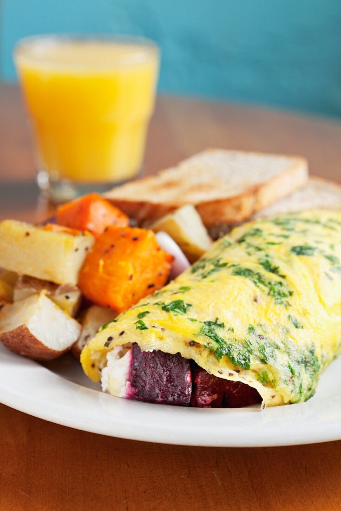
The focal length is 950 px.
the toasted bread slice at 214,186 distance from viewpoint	52.0 centimeters
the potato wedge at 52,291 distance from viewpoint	36.9 centimeters
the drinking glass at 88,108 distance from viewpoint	52.8 centimeters
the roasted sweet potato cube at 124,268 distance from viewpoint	37.1 centimeters
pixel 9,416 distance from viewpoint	33.8 centimeters
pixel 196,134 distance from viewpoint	67.3 centimeters
